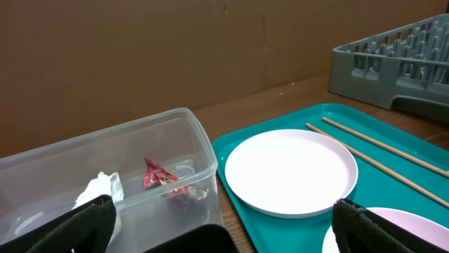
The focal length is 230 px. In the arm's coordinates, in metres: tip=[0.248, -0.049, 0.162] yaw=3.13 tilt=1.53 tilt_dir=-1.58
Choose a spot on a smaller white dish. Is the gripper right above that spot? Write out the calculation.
Smaller white dish: at (418, 225)
Where the gripper would land: below the image
Offset right in the image ≈ 0.155 m
Offset up in the image ≈ 0.067 m
Image right, in the arm's axes = (cos(yaw), sin(yaw)) = (cos(3.13), sin(3.13)) = (-1.000, 0.012)
Image up, in the arm's axes = (-sin(yaw), cos(yaw)) = (-0.012, -1.000)
Move = offset right × image right + offset up × image up = 0.155 × (-1.000, 0.012) + 0.067 × (-0.012, -1.000) = (-0.156, -0.065) m
New position = tip + move = (0.248, -0.049) + (-0.156, -0.065) = (0.092, -0.114) m
Distance to move = √((-0.156)² + (-0.065)²) = 0.169 m
Lined up (within 0.02 m)? 0.169 ≥ 0.02, so no
